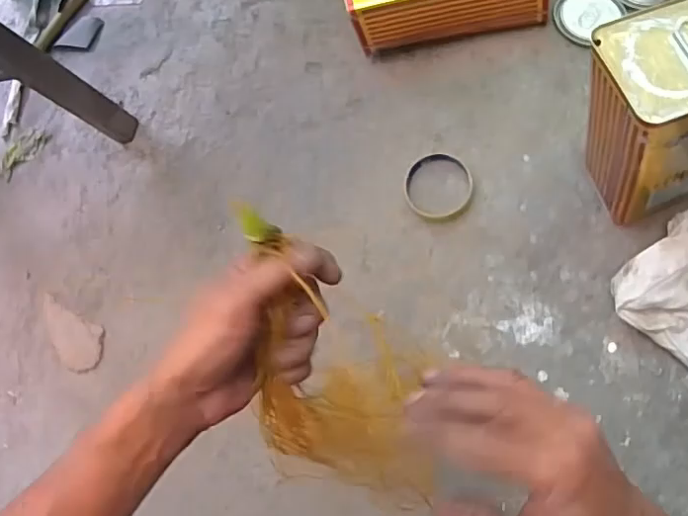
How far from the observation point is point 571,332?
640 millimetres

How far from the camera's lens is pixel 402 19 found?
72.5 cm

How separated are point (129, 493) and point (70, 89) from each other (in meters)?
0.606

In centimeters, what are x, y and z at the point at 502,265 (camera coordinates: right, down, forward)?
(18.3, 0.6, 68.7)

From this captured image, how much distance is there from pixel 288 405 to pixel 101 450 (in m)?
0.118

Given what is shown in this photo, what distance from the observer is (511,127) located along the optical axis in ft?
2.419

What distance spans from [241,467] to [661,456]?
1.639 ft

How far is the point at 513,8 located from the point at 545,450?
626 millimetres

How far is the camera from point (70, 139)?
95.7cm

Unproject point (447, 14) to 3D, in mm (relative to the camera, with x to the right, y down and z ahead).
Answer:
(131, -313, 723)

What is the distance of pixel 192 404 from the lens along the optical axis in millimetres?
329

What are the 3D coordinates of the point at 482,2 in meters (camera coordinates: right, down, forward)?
(0.173, -0.325, 0.704)

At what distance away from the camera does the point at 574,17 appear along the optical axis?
2.423ft

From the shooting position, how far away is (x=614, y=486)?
0.269 m

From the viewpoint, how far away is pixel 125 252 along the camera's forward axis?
0.861 metres

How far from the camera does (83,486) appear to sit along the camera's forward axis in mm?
308
